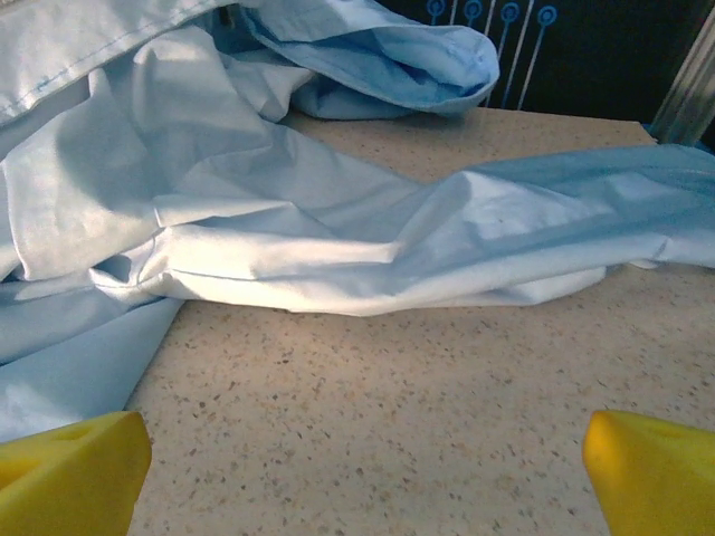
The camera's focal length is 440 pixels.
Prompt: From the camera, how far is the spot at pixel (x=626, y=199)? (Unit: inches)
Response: That's 10.4 in.

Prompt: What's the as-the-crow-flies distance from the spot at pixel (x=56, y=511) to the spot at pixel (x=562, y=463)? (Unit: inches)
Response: Just about 7.5 in.

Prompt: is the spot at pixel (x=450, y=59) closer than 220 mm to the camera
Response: No

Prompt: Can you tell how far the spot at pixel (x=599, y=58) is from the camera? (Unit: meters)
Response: It's about 0.459 m away.

